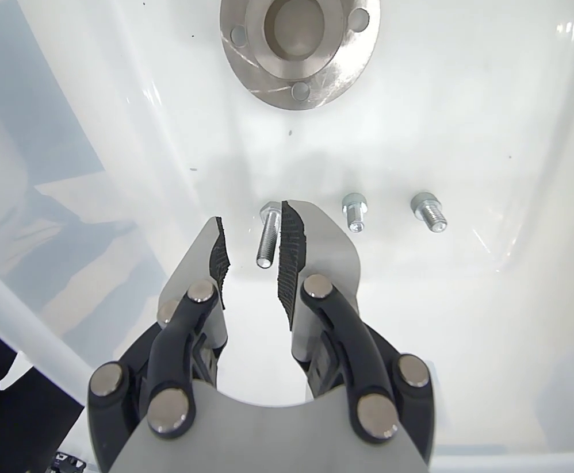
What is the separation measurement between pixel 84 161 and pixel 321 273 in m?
0.14

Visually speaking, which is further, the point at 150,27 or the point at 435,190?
the point at 435,190

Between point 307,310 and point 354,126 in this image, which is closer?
point 307,310

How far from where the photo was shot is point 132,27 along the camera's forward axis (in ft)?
0.34

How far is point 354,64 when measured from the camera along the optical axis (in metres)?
0.10

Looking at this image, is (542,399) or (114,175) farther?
(542,399)

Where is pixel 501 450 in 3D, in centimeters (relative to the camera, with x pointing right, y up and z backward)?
(26.8, -26.9, -33.8)

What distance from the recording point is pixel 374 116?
0.381 ft

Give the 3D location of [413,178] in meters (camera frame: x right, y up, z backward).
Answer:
(0.059, 0.028, -0.132)

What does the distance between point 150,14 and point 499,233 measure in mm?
193

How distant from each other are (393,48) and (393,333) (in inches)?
7.36

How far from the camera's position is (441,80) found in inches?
4.13

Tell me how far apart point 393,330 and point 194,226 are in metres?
0.16

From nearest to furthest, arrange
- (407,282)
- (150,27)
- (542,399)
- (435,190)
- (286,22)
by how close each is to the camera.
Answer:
(286,22) < (150,27) < (435,190) < (407,282) < (542,399)

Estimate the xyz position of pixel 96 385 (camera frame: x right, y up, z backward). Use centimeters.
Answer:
(-4.6, -3.6, -6.5)

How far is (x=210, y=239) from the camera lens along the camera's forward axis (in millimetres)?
109

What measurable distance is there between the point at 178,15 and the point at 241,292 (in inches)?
6.36

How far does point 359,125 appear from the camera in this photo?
11.9 cm

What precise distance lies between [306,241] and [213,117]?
0.07 meters

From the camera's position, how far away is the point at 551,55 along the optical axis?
95 millimetres

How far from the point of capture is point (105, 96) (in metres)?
0.12

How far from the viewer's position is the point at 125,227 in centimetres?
16.9

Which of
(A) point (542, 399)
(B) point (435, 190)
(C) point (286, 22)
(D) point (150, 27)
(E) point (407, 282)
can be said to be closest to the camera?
(C) point (286, 22)
